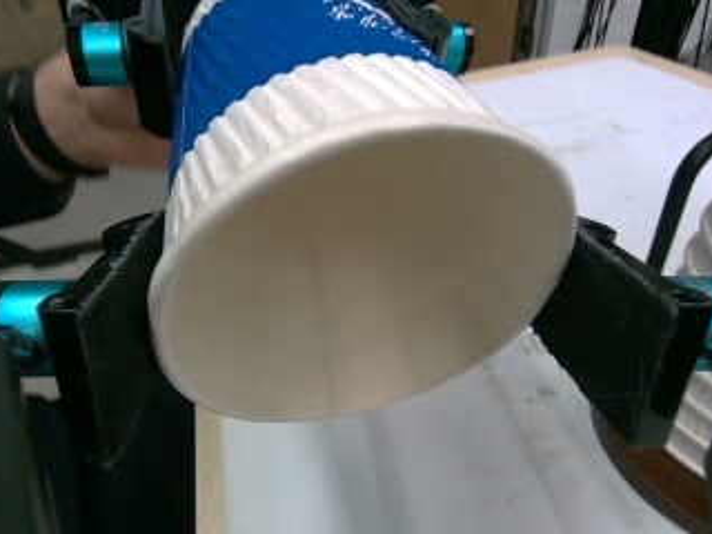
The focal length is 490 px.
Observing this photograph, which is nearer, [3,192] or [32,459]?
[32,459]

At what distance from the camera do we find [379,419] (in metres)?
0.242

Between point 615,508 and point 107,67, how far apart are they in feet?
0.787

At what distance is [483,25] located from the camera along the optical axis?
191.8cm

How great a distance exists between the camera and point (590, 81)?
563 millimetres

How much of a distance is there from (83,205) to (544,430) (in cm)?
177.2

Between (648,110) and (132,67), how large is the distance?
1.687 ft

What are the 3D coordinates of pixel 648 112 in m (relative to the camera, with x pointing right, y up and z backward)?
(0.279, 0.148, -0.487)

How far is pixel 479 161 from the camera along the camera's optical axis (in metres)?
0.074

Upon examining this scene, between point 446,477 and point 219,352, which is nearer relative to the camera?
point 219,352

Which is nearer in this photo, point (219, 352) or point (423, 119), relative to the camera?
point (423, 119)

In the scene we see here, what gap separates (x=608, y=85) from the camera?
0.548m

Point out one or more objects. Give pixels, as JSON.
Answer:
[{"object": "cup", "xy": [366, 277]}]

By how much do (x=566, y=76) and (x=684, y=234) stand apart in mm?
311

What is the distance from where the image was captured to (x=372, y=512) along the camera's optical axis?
0.678ft

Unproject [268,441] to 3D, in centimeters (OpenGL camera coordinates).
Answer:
(-4.4, -8.6, -23.5)

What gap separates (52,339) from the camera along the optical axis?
0.064 meters

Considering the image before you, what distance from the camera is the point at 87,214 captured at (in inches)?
62.27
